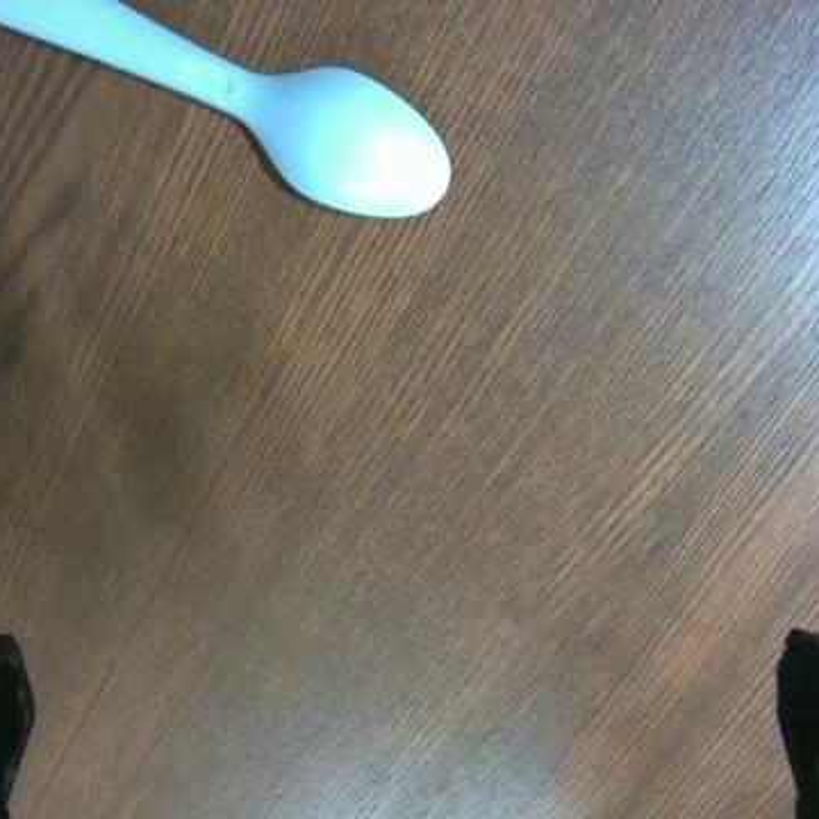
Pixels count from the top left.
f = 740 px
Operator: Moving the white handle at (121, 37) the greatest distance sideways to touch a side border, which border, right or left, would it touch?
A) left B) right
Robot: B
Operator: If someone at the camera is told to take the rightmost of the two, which do they pick, the white handle at (121, 37) or the white spoon at (353, 146)?
A) the white spoon B) the white handle
Robot: A
